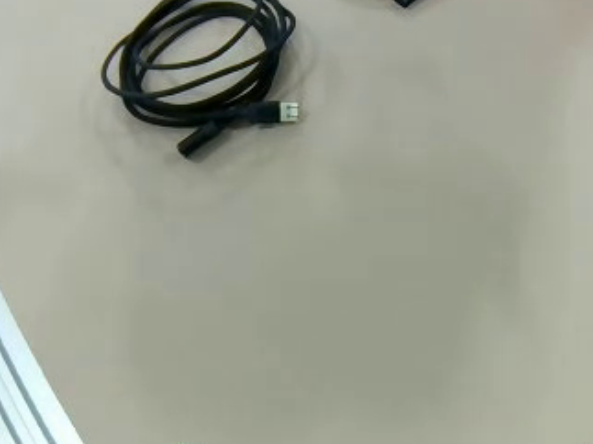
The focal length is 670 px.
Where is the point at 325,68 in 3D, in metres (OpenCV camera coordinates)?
(0.020, -0.112, 0.473)

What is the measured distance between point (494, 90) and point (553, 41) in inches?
2.65

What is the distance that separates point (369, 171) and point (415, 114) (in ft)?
0.177

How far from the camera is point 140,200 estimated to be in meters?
0.452

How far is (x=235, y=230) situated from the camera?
427 millimetres

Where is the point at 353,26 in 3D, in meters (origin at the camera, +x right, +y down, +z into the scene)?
(0.040, -0.149, 0.487)

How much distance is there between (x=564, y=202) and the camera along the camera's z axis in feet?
1.296

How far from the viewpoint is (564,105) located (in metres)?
0.426

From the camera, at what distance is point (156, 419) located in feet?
1.255

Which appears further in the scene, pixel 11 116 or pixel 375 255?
pixel 11 116

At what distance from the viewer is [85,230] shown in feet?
1.479

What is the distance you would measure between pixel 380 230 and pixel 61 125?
0.874ft

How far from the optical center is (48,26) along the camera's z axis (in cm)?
55.5

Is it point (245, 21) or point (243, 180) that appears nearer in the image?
point (243, 180)

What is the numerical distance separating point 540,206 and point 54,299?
32.7 cm

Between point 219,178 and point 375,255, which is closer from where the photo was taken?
point 375,255

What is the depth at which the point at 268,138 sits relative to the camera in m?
0.454

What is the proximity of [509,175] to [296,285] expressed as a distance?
153mm

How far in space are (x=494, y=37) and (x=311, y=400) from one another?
29.0 centimetres

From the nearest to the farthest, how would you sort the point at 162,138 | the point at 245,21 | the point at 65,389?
the point at 65,389, the point at 162,138, the point at 245,21

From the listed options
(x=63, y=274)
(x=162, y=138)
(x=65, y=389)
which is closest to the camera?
(x=65, y=389)

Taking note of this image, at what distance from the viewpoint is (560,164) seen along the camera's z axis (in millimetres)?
407

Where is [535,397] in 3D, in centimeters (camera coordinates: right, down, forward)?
(13.4, 9.8, 34.7)
